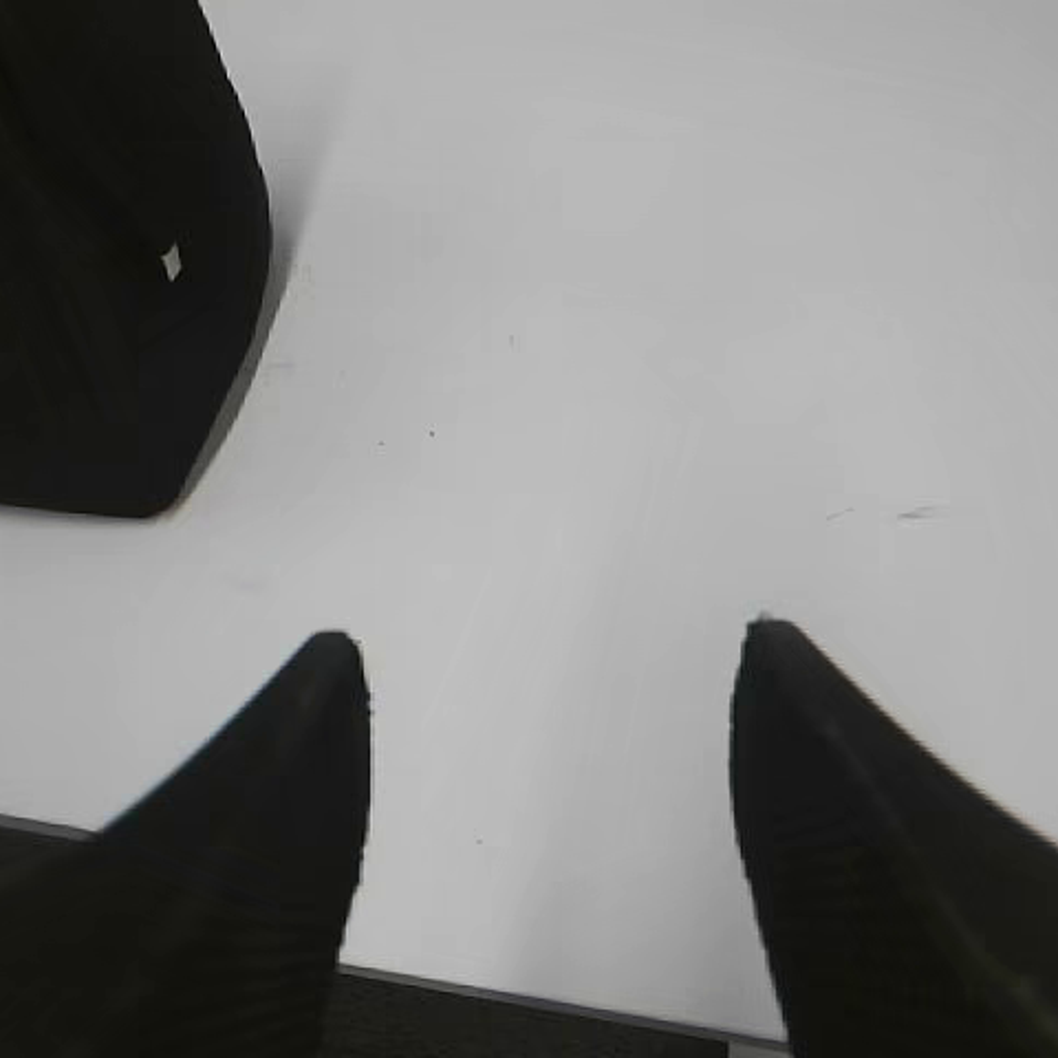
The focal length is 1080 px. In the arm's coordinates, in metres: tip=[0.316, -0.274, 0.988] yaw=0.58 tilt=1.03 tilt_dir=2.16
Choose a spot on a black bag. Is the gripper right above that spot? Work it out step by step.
Black bag: at (45, 245)
Going straight down, the gripper lands at: (547, 1024)
Error right in the picture ≈ -0.137 m
Error up in the picture ≈ 0.178 m
Picture right, in the arm's axes = (cos(yaw), sin(yaw)) = (cos(0.58), sin(0.58)) = (0.836, 0.548)
Picture up, in the arm's axes = (-sin(yaw), cos(yaw)) = (-0.548, 0.836)
Move = error right × picture right + error up × picture up = -0.137 × (0.836, 0.548) + 0.178 × (-0.548, 0.836) = (-0.212, 0.074) m
Target = tip + move = (0.316, -0.274) + (-0.212, 0.074) = (0.104, -0.200) m
Length of the move = √((-0.212)² + 0.074²) = 0.225 m
Lined up (within 0.02 m)? 0.225 ≥ 0.02, so no
